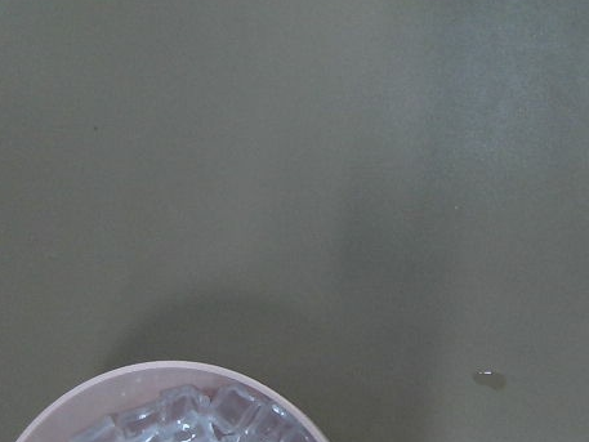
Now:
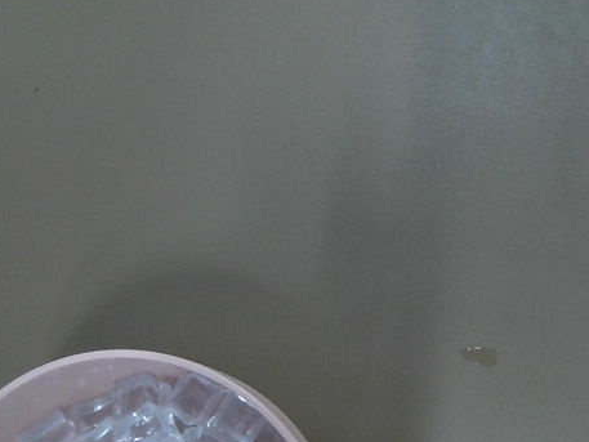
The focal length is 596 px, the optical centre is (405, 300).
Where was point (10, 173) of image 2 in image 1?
[68, 202]
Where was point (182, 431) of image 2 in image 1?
[219, 439]
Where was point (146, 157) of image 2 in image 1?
[192, 192]
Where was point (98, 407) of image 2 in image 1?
[143, 416]
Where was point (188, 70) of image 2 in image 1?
[234, 115]
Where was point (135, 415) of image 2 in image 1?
[179, 423]
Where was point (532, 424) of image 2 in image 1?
out of view
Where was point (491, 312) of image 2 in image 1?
[501, 340]
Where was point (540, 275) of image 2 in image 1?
[546, 307]
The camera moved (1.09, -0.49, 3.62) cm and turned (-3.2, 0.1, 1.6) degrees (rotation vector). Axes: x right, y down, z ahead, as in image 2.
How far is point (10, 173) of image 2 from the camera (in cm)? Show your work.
Same point in image 1: (68, 202)
Lens distortion: small
Without the rotation = (68, 202) rotated by (3.2, -0.1, -1.6) degrees = (60, 177)
Shift in x = 60 - 10 = 50 px
Pixels from centre = 60 - 405 = -345 px
Depth = (focal length × move right - pixels from centre × move ahead) / shift = (596 × 1.09 - (-345) × 3.62) / 50 = (649.64 - (-1248.9)) / 50 = 1898.54 / 50 = 38.0 cm
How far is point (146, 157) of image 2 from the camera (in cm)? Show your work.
Same point in image 1: (192, 192)
Lens distortion: small
Without the rotation = (192, 192) rotated by (3.2, -0.1, -1.6) degrees = (185, 163)
Shift in x = 185 - 146 = 39 px
Pixels from centre = 185 - 405 = -220 px
Depth = (focal length × move right - pixels from centre × move ahead) / shift = (596 × 1.09 - (-220) × 3.62) / 39 = (649.64 - (-796.4)) / 39 = 1446.04 / 39 = 37.1 cm
